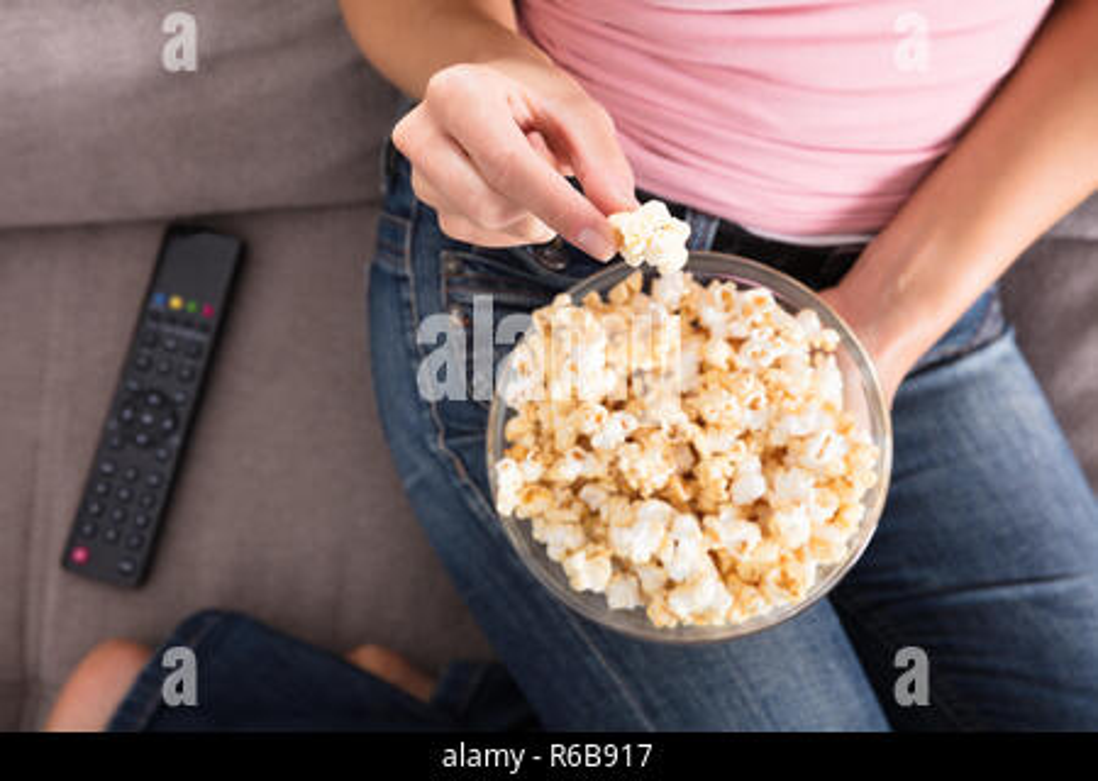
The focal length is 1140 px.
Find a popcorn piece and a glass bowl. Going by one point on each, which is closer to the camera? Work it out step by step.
Popcorn piece: at (652, 237), depth ≈ 45.6 cm
Glass bowl: at (857, 403), depth ≈ 57.4 cm
Depths: 45.6 < 57.4
Closer to the camera: popcorn piece
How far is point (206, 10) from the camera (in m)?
0.649
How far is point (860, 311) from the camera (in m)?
0.618
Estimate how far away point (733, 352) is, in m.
0.535
